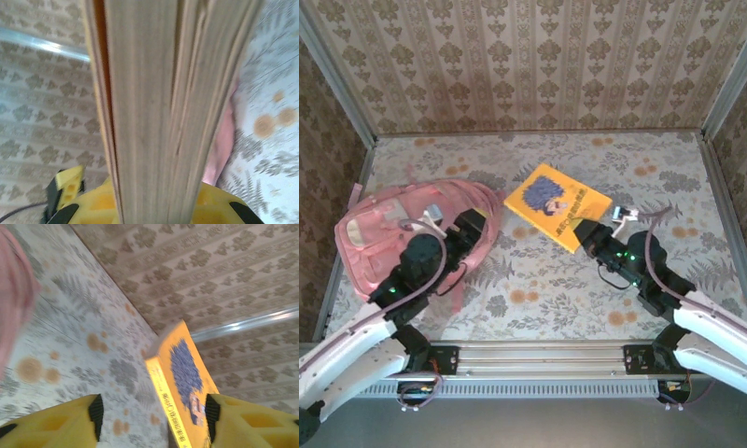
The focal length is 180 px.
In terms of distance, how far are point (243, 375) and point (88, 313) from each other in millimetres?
681

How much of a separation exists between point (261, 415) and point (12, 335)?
9.92 inches

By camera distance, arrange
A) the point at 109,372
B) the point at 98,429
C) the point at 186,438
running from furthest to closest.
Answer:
1. the point at 109,372
2. the point at 186,438
3. the point at 98,429

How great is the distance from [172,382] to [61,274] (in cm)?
36.3

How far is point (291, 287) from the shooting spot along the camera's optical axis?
2.340 ft

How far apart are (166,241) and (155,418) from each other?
0.60 meters

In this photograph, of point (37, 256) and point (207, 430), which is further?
point (37, 256)

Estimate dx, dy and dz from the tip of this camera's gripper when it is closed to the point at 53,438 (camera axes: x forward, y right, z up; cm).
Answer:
(-3.7, -3.3, 0.2)

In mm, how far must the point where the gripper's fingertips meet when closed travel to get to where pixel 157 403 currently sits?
660

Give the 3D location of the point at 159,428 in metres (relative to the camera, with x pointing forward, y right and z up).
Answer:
(0.664, 0.029, -0.337)

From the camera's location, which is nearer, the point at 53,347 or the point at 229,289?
the point at 53,347

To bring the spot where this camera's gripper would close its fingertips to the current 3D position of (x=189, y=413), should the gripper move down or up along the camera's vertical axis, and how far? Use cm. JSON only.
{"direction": "down", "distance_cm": 5.4}

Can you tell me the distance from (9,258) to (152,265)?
18.15 inches

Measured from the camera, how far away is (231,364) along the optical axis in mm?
822

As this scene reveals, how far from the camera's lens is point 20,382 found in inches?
10.63

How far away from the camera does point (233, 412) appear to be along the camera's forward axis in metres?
0.07

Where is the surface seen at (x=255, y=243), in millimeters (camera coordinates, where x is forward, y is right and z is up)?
(565, 328, 292)

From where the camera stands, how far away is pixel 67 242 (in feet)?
1.49

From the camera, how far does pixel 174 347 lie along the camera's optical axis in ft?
0.74

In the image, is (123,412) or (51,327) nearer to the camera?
(51,327)

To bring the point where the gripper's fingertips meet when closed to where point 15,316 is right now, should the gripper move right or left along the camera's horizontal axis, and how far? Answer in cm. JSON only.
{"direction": "left", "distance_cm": 16.9}

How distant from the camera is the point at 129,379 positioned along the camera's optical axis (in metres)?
0.56

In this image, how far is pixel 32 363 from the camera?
0.962ft

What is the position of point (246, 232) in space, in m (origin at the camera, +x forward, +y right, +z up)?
(0.537, 0.285, 0.310)

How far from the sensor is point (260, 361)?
2.547ft

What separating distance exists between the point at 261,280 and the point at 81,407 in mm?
792

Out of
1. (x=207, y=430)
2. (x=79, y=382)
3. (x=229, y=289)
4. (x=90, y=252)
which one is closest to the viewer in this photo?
(x=207, y=430)
